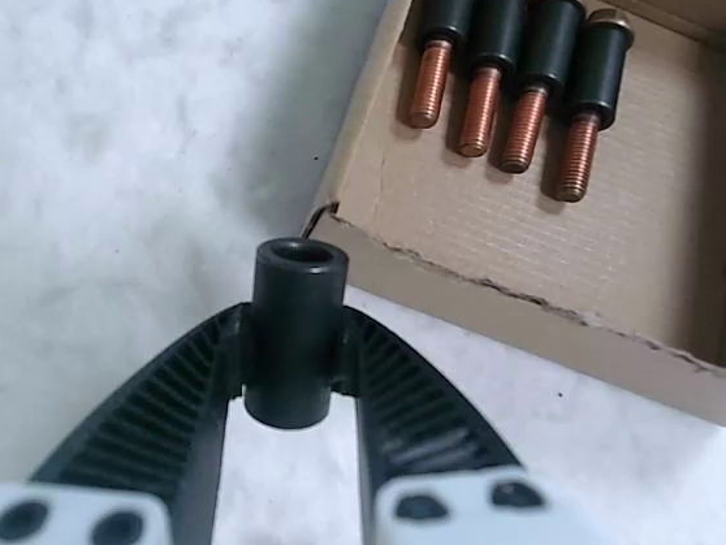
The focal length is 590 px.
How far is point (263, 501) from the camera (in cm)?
15.7
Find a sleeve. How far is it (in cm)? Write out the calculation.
Location: (297, 298)
Endpoints: (282, 428), (306, 239)
Size in the image = sqrt((306 - 282)**2 + (428 - 239)**2) = 191 px
Actual size ~ 4.2 cm
Depth = focal length * actual size / size in the image = 590 * 4.2 / 191 = 13.0 cm
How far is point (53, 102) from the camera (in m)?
0.184
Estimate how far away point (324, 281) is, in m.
0.119
